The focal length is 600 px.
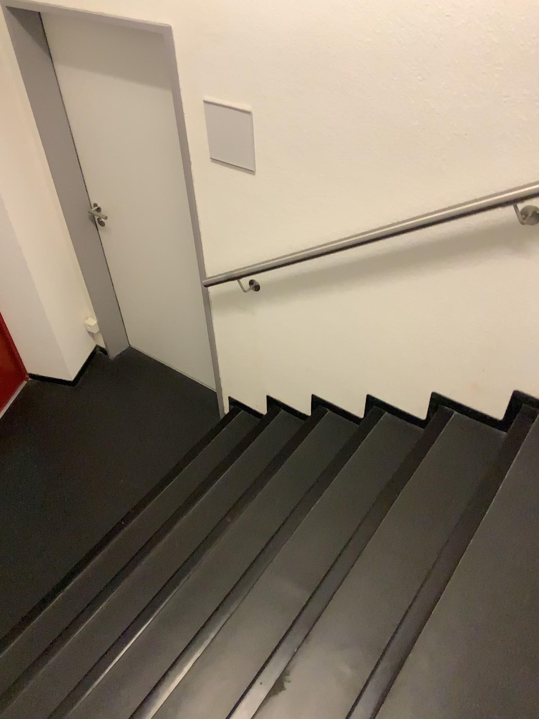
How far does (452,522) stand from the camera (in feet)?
5.87

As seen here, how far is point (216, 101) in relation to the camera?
2084 mm

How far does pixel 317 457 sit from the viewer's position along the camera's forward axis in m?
2.51

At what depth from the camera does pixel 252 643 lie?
181 centimetres

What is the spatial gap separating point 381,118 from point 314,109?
0.78ft

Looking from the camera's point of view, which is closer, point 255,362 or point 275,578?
point 275,578

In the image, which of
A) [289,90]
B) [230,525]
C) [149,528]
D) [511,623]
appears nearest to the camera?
[511,623]

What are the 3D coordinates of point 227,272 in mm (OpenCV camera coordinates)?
(-178, -346, 2596)

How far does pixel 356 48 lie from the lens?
5.47 feet

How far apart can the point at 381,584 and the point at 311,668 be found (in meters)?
0.32

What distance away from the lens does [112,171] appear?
293cm

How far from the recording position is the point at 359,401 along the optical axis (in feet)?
8.44

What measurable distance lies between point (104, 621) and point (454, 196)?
1882 millimetres

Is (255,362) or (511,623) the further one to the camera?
(255,362)

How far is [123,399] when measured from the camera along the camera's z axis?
11.6 ft

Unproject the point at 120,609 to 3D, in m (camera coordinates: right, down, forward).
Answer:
(-0.54, 0.95, 2.19)

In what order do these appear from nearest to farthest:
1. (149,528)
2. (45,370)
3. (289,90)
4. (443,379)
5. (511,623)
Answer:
(511,623)
(289,90)
(443,379)
(149,528)
(45,370)

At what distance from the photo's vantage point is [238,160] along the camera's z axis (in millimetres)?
2184

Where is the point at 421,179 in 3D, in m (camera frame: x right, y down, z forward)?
(0.46, -0.51, 1.78)

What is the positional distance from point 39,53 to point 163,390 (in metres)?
1.85

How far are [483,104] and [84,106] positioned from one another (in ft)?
6.30

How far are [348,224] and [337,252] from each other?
0.13m

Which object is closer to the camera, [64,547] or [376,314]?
[376,314]
